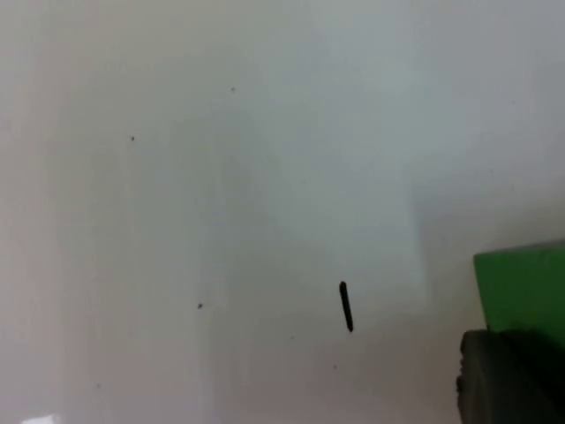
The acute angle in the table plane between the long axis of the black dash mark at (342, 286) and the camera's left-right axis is 81 deg.
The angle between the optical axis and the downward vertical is 10 deg.
